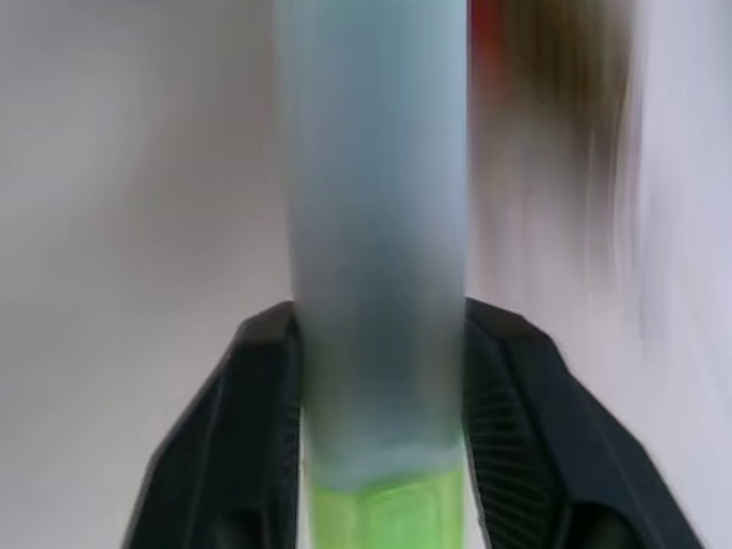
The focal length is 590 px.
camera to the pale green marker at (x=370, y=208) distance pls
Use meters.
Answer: 0.081 meters, roughly.
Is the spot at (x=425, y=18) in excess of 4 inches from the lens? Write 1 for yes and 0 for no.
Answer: 0
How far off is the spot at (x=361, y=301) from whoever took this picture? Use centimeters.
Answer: It's about 8.3 centimeters away.
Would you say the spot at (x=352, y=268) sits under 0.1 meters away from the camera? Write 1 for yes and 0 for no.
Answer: 1
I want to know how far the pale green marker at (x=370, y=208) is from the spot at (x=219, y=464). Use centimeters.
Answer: approx 3.8 centimeters
